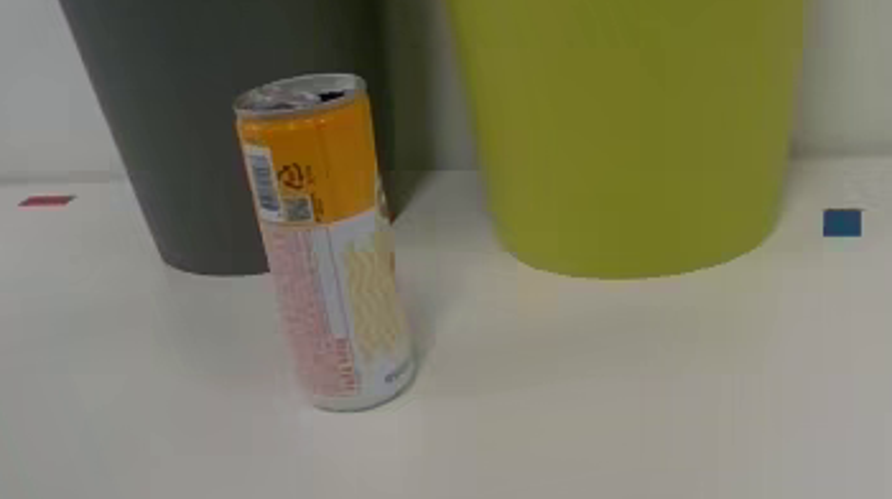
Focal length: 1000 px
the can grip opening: 52 millimeters
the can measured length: 141 millimeters
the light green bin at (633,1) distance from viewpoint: 430 millimeters
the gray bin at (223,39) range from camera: 500 millimeters
